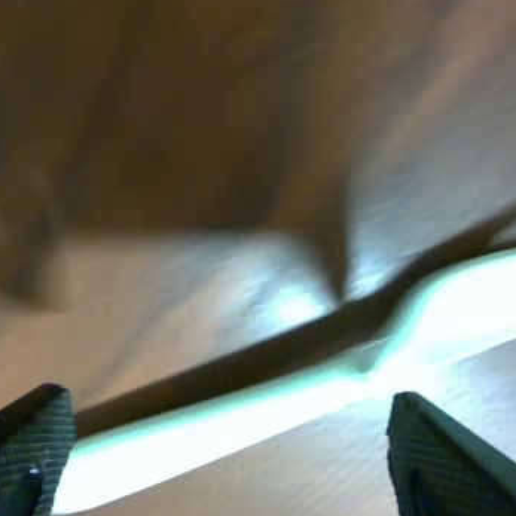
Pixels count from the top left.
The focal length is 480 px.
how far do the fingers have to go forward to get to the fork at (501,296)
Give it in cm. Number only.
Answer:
2.5
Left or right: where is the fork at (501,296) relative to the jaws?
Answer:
right
